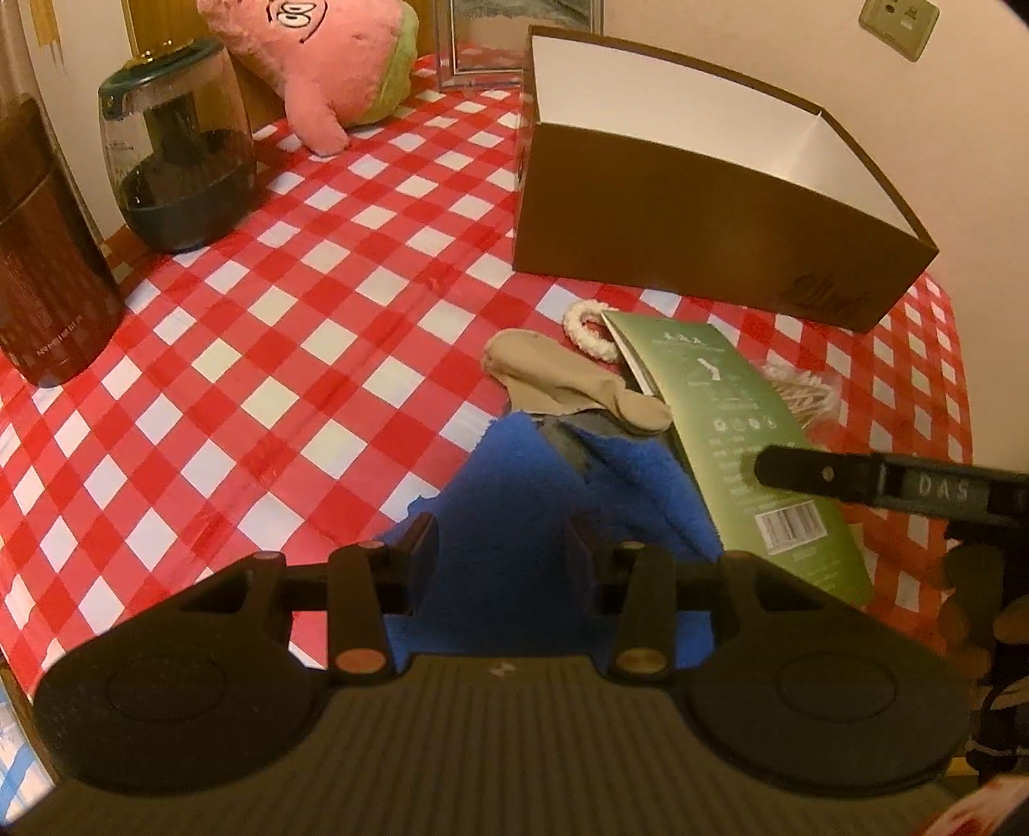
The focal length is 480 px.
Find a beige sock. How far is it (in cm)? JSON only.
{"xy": [566, 380], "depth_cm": 22.2}
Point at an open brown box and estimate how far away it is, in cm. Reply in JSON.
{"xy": [695, 213], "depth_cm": 26.8}
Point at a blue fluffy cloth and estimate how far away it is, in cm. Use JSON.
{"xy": [514, 488], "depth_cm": 18.7}
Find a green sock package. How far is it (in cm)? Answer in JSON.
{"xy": [739, 438], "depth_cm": 22.3}
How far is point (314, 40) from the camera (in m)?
0.302
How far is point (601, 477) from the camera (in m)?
0.195
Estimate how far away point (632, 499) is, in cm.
19.1
